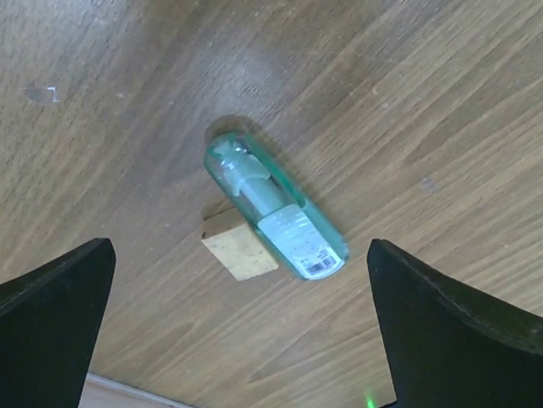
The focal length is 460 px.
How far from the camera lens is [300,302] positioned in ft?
0.816

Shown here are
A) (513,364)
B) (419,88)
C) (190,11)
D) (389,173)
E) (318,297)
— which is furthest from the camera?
(318,297)

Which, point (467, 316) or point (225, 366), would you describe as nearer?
point (467, 316)

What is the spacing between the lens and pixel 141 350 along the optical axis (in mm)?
277

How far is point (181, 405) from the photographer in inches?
12.98

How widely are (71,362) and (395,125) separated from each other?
13.2 cm

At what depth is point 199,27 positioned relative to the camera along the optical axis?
0.141 m

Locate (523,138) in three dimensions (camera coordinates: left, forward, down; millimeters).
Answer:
(-98, 178, -25)

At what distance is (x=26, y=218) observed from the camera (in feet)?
0.641

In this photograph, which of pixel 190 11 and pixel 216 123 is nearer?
pixel 190 11

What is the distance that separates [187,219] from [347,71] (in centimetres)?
9.3

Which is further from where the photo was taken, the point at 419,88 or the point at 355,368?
the point at 355,368

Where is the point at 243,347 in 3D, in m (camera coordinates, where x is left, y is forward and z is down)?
(0.017, 0.279, 0.087)

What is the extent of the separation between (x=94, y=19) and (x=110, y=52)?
0.037 feet

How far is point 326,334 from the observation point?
27.3 centimetres

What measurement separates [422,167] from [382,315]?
75 mm

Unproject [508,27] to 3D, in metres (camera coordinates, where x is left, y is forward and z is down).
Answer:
(-0.076, 0.146, -0.057)

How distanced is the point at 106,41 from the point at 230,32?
4.0 cm

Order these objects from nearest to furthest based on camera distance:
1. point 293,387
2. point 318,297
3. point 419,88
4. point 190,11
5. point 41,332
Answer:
point 41,332 < point 190,11 < point 419,88 < point 318,297 < point 293,387

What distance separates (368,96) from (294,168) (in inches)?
1.61

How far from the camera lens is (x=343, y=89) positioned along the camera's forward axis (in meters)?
0.159

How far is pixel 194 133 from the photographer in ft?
0.554

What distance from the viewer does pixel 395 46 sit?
14.9 centimetres
